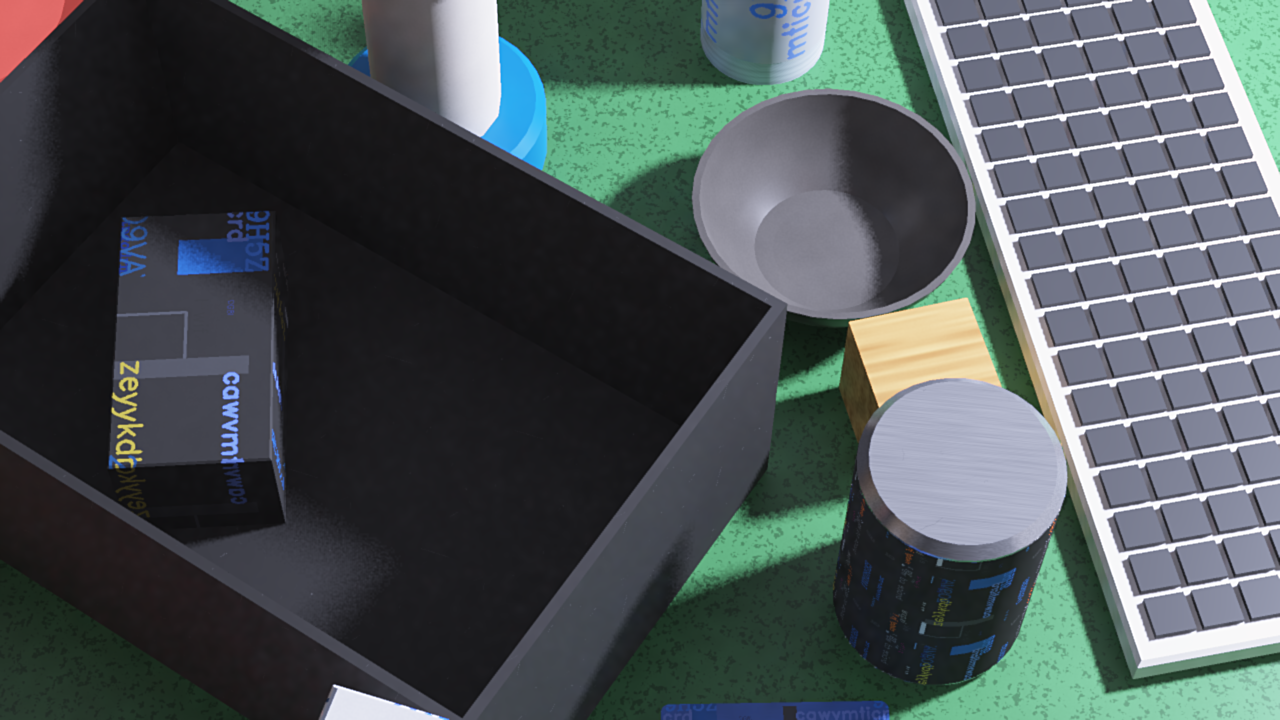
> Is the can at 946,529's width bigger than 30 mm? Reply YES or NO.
YES.
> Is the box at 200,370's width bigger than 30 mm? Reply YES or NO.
YES.
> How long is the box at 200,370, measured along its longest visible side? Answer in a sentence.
The longest visible dimension of the box at 200,370 is 125 mm.
